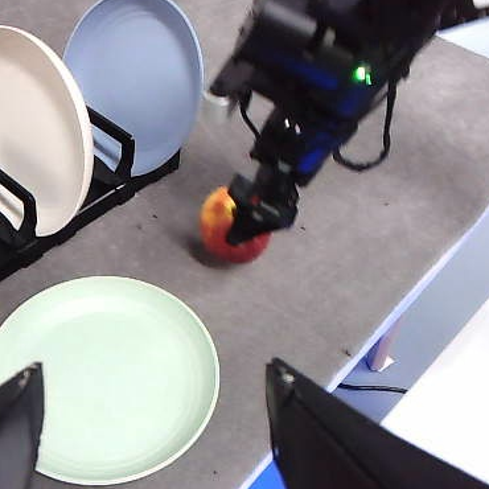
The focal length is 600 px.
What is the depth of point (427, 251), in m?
0.651
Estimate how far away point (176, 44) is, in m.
0.635
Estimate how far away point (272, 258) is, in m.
0.634
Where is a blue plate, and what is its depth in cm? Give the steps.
Pixel: (134, 54)
Endpoints: (98, 1), (187, 137)
Apparent span = √((187 - 98)² + (137 - 1)²) = 163 px
Actual span ≈ 18.6 cm
Distance from the camera = focal length · actual span / apparent span = 600 · 18.6 / 163 = 68.5 cm
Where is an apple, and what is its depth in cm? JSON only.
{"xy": [218, 206], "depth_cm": 55.6}
